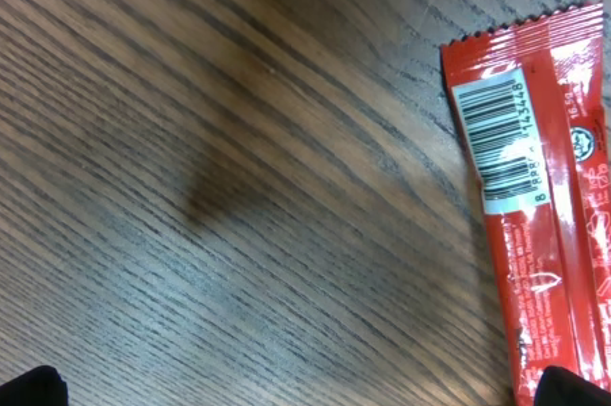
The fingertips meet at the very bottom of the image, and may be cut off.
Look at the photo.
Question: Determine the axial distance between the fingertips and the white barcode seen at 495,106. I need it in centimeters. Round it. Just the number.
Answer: 4

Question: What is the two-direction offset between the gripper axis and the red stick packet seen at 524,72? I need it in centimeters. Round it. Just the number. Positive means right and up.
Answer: (+5, +6)

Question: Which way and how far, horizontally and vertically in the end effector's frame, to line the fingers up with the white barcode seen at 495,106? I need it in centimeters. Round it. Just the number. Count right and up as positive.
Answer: (+5, +5)

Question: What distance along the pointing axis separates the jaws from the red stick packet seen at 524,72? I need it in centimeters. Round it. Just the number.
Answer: 4

